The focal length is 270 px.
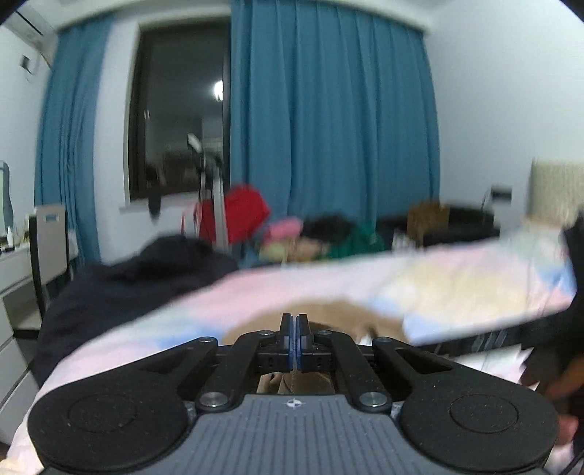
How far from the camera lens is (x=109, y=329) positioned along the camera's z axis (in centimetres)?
44.3

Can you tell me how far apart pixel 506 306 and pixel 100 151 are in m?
2.301

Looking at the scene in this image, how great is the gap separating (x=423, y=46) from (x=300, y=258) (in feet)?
7.121

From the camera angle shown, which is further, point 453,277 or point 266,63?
point 266,63

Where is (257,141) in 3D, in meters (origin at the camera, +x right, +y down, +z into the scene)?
(-0.194, -0.629, 1.452)

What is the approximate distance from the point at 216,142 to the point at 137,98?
71.9 centimetres

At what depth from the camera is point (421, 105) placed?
1745 mm

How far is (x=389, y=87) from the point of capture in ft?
5.345

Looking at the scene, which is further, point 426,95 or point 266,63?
point 426,95

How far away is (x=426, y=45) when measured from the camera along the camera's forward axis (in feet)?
5.358

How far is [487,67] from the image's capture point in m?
1.165

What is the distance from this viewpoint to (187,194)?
1.720 m

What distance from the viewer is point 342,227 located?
1.489 meters

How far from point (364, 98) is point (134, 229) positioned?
1.822m

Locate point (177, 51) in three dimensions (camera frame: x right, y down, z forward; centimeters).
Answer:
(-83.8, -147.5, 145.8)

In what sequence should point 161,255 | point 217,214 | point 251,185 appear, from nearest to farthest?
1. point 161,255
2. point 217,214
3. point 251,185

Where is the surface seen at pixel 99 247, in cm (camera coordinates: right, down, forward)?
(-139.2, -3.8, 161.4)

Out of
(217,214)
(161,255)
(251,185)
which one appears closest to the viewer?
(161,255)

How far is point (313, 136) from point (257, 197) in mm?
582

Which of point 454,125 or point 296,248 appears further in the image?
point 454,125

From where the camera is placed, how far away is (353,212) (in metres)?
1.728

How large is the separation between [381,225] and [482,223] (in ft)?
2.302

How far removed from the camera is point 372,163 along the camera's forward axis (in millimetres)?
1660
